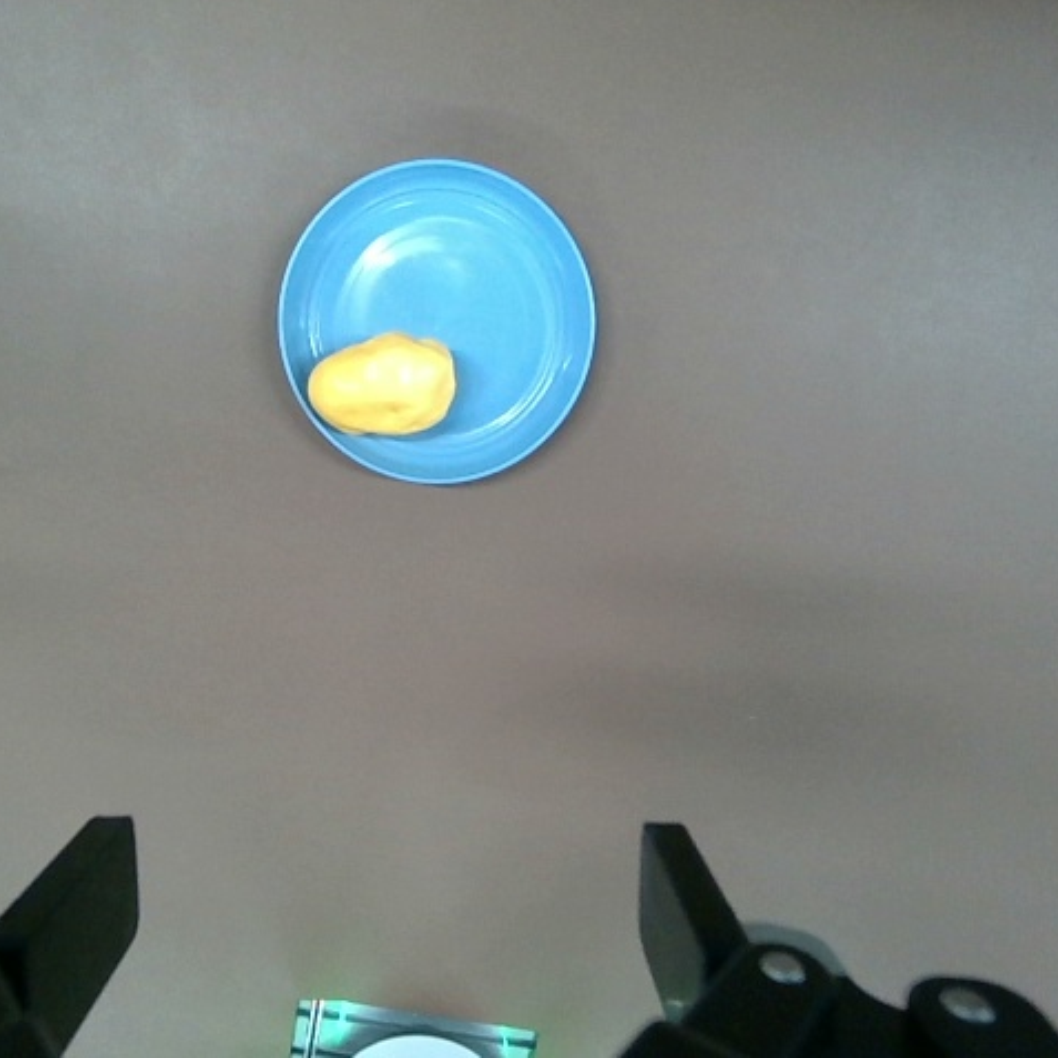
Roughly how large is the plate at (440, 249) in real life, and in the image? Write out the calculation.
Physical size ≈ 19.9 cm
Edges: (438, 160), (438, 482)
Size in the image = 482 - 160 = 322 px
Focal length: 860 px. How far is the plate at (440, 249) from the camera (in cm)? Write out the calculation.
Distance from the camera = focal length × physical size / size in the image = 860 × 19.9 / 322 = 53.1 cm
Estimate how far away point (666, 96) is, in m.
0.53
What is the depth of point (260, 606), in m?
0.61
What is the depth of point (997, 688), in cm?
61.8
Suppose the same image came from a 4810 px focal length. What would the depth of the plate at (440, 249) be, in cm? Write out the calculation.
Distance from the camera = focal length × physical size / size in the image = 4810 × 19.9 / 322 = 297.3 cm
